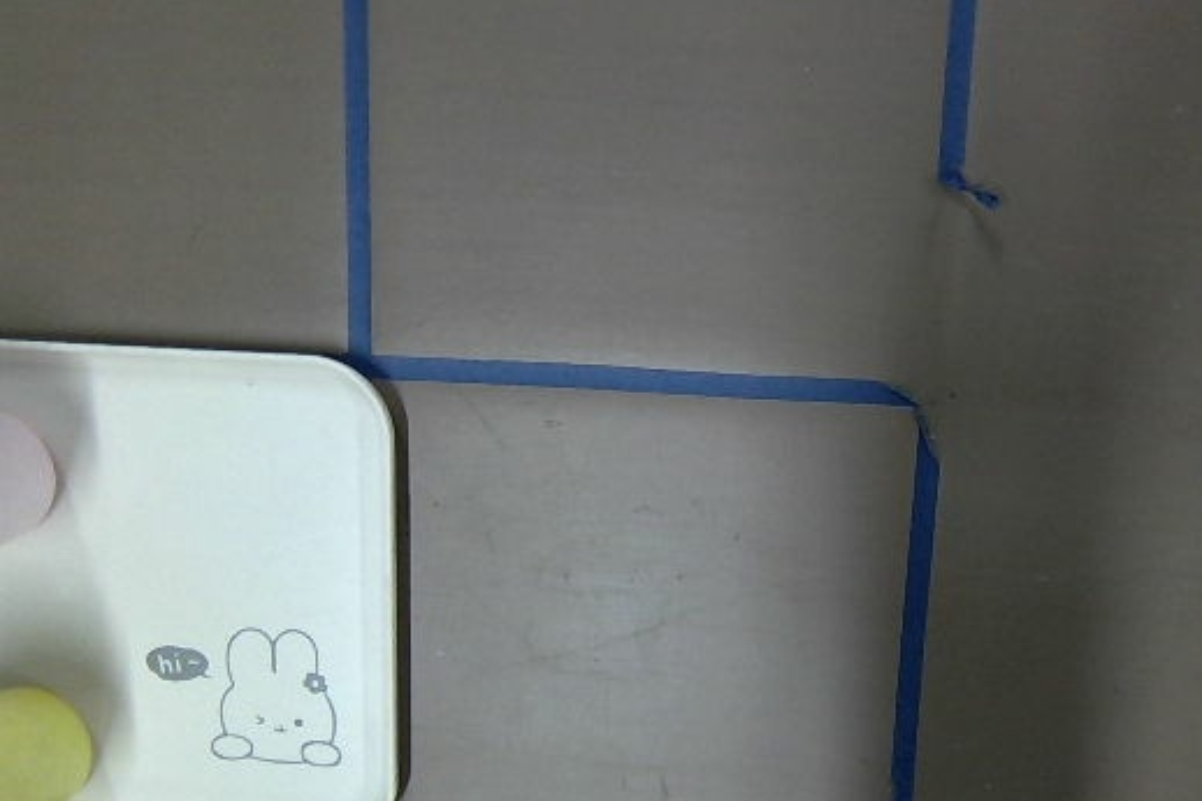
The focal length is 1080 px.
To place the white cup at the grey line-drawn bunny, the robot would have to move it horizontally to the right in the image.
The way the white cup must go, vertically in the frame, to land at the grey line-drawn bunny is down.
